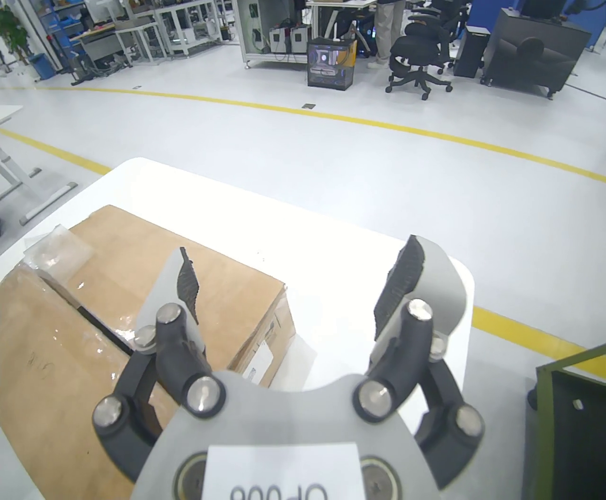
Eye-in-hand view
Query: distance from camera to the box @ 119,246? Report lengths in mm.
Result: ~278 mm
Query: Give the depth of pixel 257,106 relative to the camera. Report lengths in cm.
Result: ~234.3 cm
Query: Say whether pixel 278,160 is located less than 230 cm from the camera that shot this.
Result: Yes
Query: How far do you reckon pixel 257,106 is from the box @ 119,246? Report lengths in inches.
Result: ~99.1 in
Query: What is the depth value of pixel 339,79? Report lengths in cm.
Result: ~240.6 cm
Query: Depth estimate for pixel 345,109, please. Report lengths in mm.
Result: ~2159 mm
